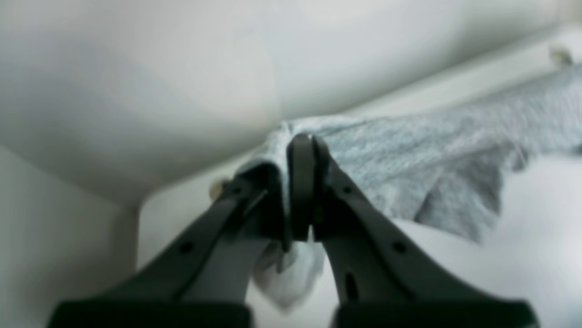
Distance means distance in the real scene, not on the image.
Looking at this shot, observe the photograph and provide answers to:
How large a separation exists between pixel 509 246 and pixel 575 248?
0.079 meters

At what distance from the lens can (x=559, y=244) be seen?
34.1 cm

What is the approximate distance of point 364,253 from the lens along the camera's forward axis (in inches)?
2.64

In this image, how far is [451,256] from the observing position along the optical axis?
1.209 ft

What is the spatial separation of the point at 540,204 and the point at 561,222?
3.2 centimetres

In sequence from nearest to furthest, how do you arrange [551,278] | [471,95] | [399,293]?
[399,293] < [551,278] < [471,95]

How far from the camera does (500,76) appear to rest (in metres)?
0.522

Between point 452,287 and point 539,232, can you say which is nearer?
point 452,287

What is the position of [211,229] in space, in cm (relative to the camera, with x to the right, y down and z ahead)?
(-2.3, 1.7, 6.8)

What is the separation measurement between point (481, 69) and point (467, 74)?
31 millimetres

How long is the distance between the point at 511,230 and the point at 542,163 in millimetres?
132

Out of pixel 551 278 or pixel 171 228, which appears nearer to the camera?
pixel 551 278

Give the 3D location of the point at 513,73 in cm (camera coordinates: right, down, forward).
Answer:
(46.3, -19.9, 51.8)

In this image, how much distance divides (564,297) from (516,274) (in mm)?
54

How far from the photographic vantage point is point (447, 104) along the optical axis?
1.720 feet

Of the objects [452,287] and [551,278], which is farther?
[551,278]

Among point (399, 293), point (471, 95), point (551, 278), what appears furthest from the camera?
point (471, 95)

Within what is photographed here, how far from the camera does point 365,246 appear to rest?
0.066 meters

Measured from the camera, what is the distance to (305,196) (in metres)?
0.094

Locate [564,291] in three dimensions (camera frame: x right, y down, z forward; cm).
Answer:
(35.4, 16.4, 31.5)

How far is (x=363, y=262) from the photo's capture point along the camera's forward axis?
0.068 metres

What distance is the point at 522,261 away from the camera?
34.3cm
